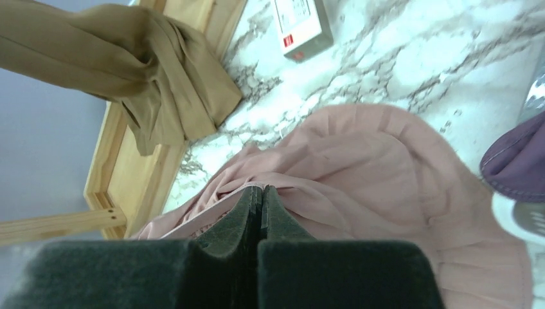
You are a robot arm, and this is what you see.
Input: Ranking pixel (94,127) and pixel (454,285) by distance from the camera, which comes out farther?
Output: pixel (94,127)
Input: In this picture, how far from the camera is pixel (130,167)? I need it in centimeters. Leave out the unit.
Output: 62.2
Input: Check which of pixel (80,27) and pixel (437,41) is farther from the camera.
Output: pixel (80,27)
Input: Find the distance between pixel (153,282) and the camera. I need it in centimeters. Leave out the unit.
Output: 3.1
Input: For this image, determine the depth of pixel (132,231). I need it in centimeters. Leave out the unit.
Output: 52.9
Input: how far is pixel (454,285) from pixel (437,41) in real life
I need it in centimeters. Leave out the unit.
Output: 22.5
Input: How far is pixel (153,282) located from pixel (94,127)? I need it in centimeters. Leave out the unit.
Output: 84.3
